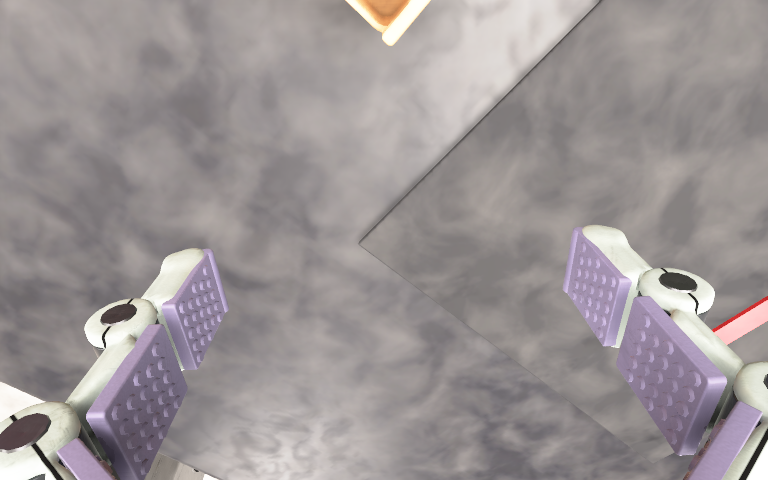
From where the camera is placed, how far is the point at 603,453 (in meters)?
0.442

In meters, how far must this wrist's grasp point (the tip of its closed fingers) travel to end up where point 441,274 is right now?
0.192

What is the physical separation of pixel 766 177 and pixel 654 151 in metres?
0.080

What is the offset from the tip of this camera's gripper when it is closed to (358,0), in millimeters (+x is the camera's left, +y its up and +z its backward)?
(14, 114, -60)

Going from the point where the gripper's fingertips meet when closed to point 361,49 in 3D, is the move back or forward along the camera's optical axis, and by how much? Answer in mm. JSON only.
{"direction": "forward", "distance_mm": 116}

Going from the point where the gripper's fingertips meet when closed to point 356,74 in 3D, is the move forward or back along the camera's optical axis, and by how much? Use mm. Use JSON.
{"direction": "forward", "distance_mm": 122}

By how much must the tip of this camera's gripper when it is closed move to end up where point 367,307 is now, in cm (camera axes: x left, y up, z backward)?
(1.6, -4.4, -20.9)

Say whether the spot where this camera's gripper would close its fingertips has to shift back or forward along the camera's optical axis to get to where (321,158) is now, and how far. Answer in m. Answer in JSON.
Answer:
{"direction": "forward", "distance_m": 0.148}

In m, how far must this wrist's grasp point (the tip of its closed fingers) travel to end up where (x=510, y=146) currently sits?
0.172

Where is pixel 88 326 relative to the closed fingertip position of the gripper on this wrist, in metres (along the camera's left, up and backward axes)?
(0.071, -0.011, 0.037)

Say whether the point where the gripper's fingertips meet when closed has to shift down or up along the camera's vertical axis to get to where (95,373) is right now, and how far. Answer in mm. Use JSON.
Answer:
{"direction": "down", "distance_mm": 19}

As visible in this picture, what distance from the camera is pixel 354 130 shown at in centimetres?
27.9

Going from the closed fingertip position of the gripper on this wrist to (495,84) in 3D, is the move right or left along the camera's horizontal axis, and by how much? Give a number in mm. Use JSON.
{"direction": "right", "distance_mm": 63}

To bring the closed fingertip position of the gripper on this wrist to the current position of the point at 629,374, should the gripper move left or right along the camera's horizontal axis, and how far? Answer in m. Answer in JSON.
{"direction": "right", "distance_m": 0.055}

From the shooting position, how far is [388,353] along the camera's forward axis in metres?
0.373

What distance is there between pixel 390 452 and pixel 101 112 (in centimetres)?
37.3

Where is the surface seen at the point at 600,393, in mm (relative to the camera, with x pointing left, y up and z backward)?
(-188, -133, -392)

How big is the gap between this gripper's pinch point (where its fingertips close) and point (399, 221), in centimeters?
16.7

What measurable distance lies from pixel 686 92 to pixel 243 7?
0.257 meters

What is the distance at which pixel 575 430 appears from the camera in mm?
424
